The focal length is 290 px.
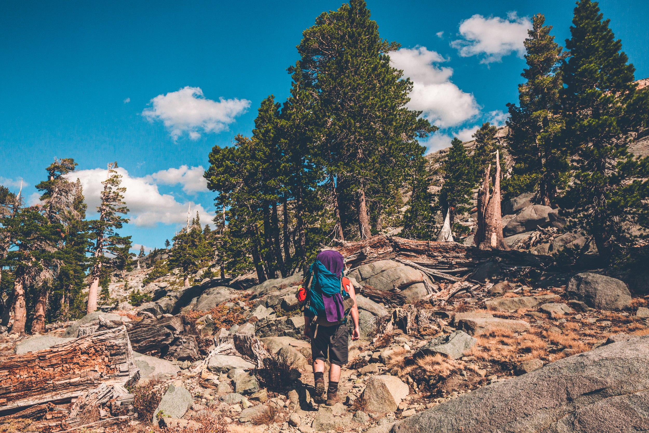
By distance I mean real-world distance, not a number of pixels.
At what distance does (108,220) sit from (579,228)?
3534 centimetres

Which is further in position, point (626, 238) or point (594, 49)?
point (594, 49)

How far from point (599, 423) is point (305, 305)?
377cm

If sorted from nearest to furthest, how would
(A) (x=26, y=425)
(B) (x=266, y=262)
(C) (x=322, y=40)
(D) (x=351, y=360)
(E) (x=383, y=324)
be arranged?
(A) (x=26, y=425), (D) (x=351, y=360), (E) (x=383, y=324), (C) (x=322, y=40), (B) (x=266, y=262)

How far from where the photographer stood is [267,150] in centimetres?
2272

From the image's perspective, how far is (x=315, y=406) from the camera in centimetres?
503

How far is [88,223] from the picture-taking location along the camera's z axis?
88.4 feet

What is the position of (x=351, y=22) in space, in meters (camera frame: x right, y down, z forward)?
(2.03, -14.33, 21.44)

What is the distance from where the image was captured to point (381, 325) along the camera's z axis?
8.88 m

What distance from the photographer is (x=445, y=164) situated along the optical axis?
23688mm

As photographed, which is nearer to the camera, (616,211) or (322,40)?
(616,211)

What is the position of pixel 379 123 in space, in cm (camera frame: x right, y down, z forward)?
(366, -615, 1920)

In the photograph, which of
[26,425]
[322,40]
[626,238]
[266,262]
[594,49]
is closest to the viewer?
[26,425]

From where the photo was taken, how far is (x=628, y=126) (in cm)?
1152

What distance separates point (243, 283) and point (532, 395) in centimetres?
2830

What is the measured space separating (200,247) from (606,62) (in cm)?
4374

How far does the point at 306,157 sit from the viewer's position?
20.0 m

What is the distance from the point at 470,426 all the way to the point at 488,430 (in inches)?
8.2

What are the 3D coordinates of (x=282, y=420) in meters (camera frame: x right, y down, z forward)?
(-0.68, 3.30, 4.69)

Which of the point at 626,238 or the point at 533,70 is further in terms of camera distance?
the point at 533,70

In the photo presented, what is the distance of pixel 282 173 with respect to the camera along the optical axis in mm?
22188

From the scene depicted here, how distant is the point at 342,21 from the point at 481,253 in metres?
18.4

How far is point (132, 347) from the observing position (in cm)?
755
